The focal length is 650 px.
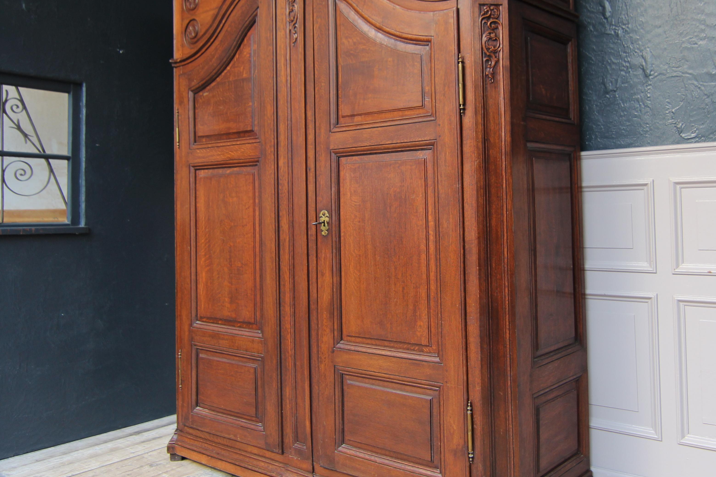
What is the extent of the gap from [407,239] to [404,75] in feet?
1.89

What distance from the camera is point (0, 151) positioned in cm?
325

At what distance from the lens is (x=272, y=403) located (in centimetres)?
272

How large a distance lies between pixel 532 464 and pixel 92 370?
2364mm

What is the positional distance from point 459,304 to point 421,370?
283 mm

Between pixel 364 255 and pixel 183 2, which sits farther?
pixel 183 2

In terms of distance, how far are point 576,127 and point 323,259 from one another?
1.11 m

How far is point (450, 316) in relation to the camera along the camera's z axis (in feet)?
7.06

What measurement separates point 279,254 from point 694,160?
162cm

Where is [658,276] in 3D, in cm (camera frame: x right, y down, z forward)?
(111, 14, 233)

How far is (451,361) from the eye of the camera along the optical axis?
7.08ft

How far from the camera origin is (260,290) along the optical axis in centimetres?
277

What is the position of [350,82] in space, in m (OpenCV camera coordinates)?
(-0.02, -0.58, 2.38)

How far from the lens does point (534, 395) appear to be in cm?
222

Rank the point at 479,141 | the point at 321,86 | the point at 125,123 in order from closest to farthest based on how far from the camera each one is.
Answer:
the point at 479,141
the point at 321,86
the point at 125,123

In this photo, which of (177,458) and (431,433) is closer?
(431,433)

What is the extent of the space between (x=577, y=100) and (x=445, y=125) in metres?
0.67

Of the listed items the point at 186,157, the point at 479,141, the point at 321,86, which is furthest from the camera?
the point at 186,157

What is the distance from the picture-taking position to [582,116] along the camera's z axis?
249 cm

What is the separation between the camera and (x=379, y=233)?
2330 millimetres

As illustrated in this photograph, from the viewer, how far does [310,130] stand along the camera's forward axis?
2516 millimetres

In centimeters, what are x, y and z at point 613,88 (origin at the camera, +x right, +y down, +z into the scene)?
(99, -58, 241)
